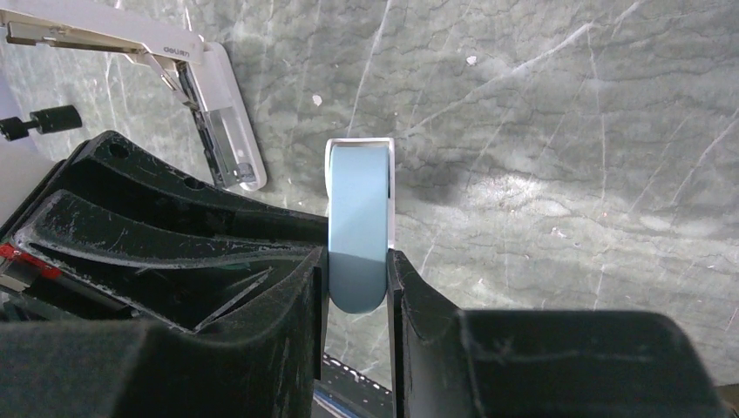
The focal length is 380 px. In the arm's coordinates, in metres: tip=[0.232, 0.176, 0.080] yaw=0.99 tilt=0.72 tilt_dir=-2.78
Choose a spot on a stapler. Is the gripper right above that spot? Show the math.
Stapler: at (63, 23)
Where the gripper would land: (361, 254)
Offset right in the picture ≈ -0.168 m
Offset up in the picture ≈ 0.081 m
Picture right, in the arm's axes = (cos(yaw), sin(yaw)) = (cos(0.99), sin(0.99)) = (0.549, 0.836)
Picture up, in the arm's axes = (-sin(yaw), cos(yaw)) = (-0.836, 0.549)
Move = offset right × picture right + offset up × picture up = -0.168 × (0.549, 0.836) + 0.081 × (-0.836, 0.549) = (-0.160, -0.096) m
Target = tip + move = (0.232, 0.176) + (-0.160, -0.096) = (0.072, 0.080) m
Length of the move = √((-0.160)² + (-0.096)²) = 0.187 m
Lined up (within 0.02 m)? 0.187 ≥ 0.02, so no
